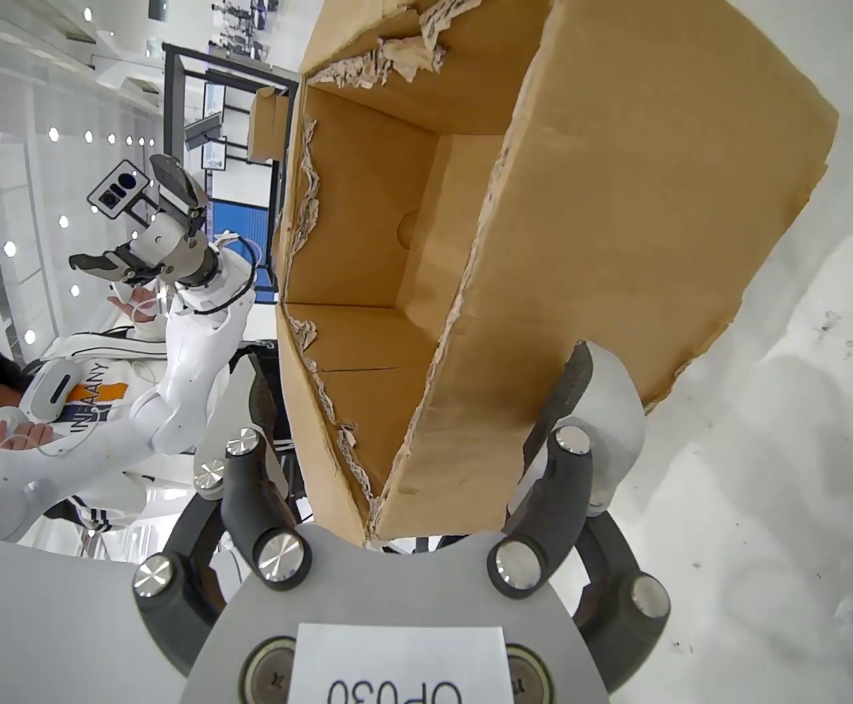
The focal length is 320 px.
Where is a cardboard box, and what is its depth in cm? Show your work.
Location: (268, 116)
Opposite edges: (265, 160), (270, 87)
Span in pixels = √((270 - 265)² + (160 - 87)²) = 73 px
Real span ≈ 22.6 cm
Depth = focal length × real span / span in pixels = 320 × 22.6 / 73 = 99.1 cm
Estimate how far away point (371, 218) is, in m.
0.375
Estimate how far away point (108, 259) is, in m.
0.319
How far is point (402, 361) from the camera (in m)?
0.330
